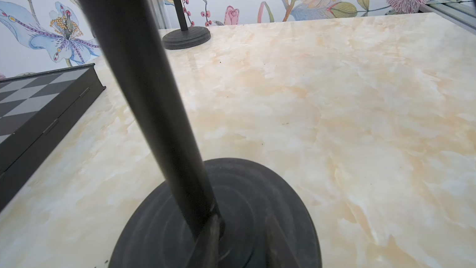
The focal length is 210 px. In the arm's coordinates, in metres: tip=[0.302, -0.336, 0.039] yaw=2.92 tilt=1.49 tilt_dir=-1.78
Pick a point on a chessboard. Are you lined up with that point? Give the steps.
Chessboard: at (9, 120)
Going straight down, the gripper lands at: (244, 238)
Gap right in the image ≈ -0.224 m
Gap up in the image ≈ 0.112 m
Image right, in the arm's axes = (cos(yaw), sin(yaw)) = (cos(2.92), sin(2.92)) = (-0.976, 0.220)
Image up, in the arm's axes = (-sin(yaw), cos(yaw)) = (-0.220, -0.976)
Move = gap right * image right + gap up * image up = -0.224 * (-0.976, 0.220) + 0.112 * (-0.220, -0.976) = (0.194, -0.159) m
Target = tip + move = (0.302, -0.336) + (0.194, -0.159) = (0.496, -0.495) m
Distance to move = sqrt(0.194^2 + (-0.159)^2) = 0.251 m
Lined up (within 0.02 m)? 0.251 >= 0.02, so no
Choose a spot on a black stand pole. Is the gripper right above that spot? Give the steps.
Black stand pole: at (190, 37)
Going straight down, the gripper lands at: (244, 238)
Gap right in the image ≈ -0.115 m
Gap up in the image ≈ 0.414 m
Image right, in the arm's axes = (cos(yaw), sin(yaw)) = (cos(2.92), sin(2.92)) = (-0.976, 0.220)
Image up, in the arm's axes = (-sin(yaw), cos(yaw)) = (-0.220, -0.976)
Move = gap right * image right + gap up * image up = -0.115 * (-0.976, 0.220) + 0.414 * (-0.220, -0.976) = (0.021, -0.429) m
Target = tip + move = (0.302, -0.336) + (0.021, -0.429) = (0.323, -0.765) m
Distance to move = sqrt(0.021^2 + (-0.429)^2) = 0.430 m
Lined up (within 0.02 m)? 0.430 >= 0.02, so no
